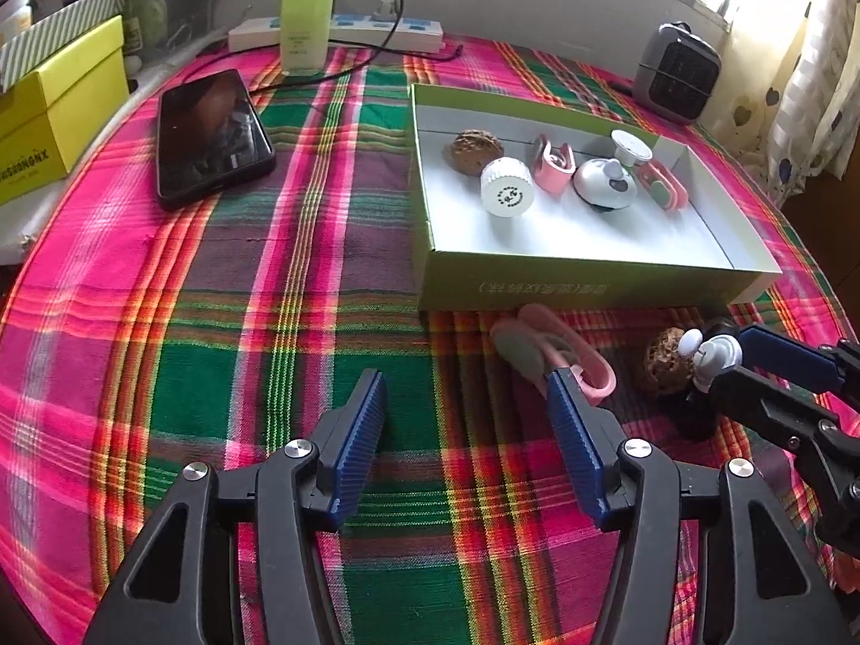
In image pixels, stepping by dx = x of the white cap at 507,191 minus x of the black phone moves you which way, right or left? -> right
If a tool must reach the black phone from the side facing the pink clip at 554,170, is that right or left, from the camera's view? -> right
